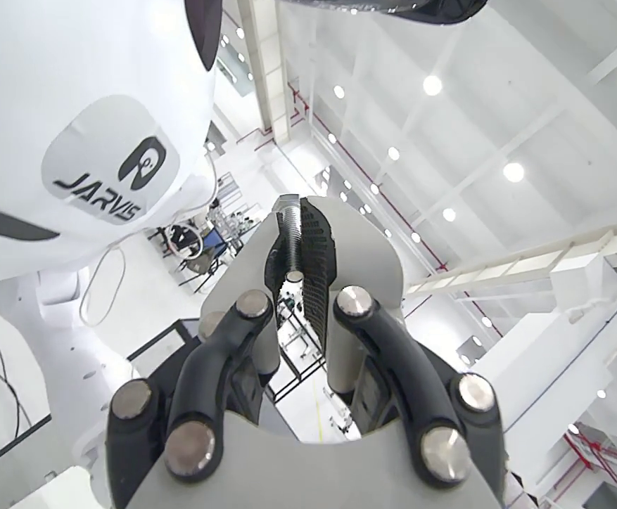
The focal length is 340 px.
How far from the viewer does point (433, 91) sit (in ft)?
13.09

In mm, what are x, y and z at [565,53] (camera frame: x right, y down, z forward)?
(2196, -1712, 2556)

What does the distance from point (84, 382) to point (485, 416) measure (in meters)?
0.53

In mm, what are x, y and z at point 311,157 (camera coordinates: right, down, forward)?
(-34, -2145, 7406)

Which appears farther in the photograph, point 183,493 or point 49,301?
point 49,301

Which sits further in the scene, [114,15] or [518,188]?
[518,188]

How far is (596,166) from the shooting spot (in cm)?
293.1

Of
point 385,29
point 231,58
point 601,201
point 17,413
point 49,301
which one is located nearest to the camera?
point 49,301

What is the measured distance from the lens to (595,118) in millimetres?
2628

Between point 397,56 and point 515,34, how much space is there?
5.472ft

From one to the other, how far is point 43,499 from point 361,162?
6.90 meters

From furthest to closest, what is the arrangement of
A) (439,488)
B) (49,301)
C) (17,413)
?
(17,413) → (49,301) → (439,488)

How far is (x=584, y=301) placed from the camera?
3.02 m

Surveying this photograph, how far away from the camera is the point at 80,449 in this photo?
1.465ft

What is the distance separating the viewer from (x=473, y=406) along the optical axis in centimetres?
6.9

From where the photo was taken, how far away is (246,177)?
7039mm

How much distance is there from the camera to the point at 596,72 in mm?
2448

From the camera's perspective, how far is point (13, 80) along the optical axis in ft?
0.41

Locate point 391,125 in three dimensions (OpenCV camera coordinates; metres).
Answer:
(1.279, -2.079, 5.249)

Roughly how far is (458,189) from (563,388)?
279.9 cm

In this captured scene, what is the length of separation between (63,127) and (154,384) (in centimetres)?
13.5

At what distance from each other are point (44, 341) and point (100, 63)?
466mm

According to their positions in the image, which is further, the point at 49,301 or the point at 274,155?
the point at 274,155
